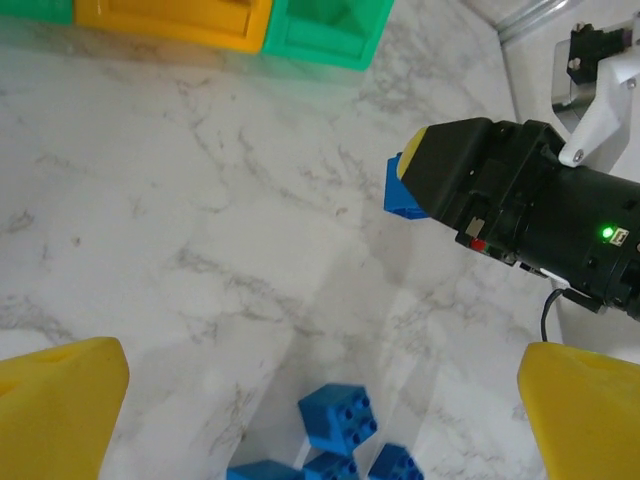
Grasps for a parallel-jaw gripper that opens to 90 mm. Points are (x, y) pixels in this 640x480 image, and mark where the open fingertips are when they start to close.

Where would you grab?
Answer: [[293, 416], [352, 377]]

